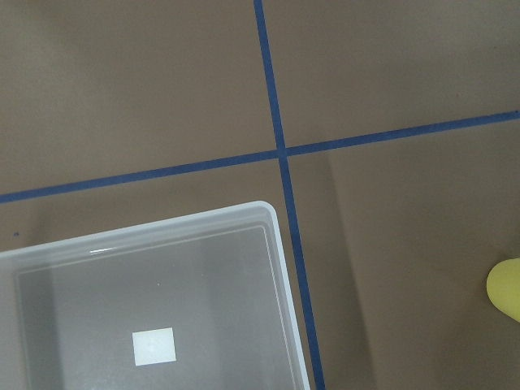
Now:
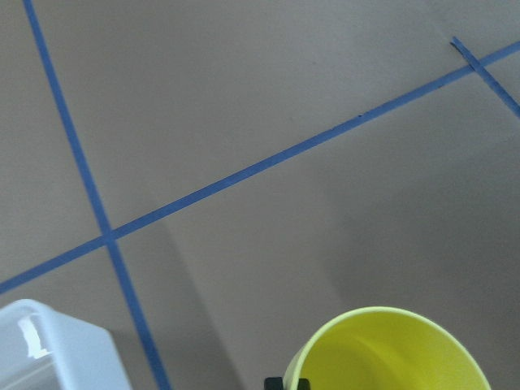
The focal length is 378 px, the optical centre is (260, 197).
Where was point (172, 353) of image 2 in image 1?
[313, 253]
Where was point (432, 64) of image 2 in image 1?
out of view
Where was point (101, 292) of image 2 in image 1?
[269, 193]
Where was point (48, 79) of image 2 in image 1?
out of view
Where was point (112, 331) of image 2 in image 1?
hidden
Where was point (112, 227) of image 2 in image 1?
[286, 146]
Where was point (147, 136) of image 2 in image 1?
[328, 73]
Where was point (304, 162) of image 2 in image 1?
[455, 139]
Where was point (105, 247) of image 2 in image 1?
[277, 159]
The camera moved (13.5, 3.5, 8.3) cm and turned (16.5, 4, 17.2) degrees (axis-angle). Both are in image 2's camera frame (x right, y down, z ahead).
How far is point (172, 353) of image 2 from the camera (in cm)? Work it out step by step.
Same point in image 1: (313, 253)
Lens distortion: small
Corrected for the turn = (313, 253) rotated by (-16.5, -4, -17.2) degrees = (322, 353)
Disparity in x = 322 - 172 = 150 px
Pixels from centre = 322 - 260 = 62 px
Depth = (focal length * move right - pixels from centre * move ahead) / disparity = (378 * 13.5 - 62 * 8.3) / 150 = (5103 - 514.6) / 150 = 4588.4 / 150 = 30.6 cm
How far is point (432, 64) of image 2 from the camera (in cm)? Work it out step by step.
Same point in image 1: out of view, so can't triangulate
Depth by eye ~ 38.9 cm
